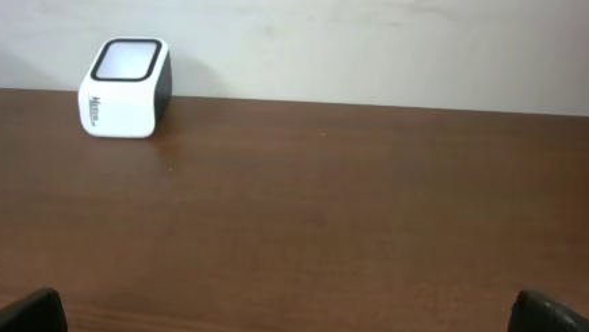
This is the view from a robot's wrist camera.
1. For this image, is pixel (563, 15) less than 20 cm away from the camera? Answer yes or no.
no
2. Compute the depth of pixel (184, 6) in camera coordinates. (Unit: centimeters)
57.5 cm
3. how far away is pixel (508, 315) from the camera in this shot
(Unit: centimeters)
31.7 cm
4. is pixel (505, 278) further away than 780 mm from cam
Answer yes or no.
no
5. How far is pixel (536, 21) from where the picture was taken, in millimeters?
549 mm
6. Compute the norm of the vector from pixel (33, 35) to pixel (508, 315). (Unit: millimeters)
671 mm
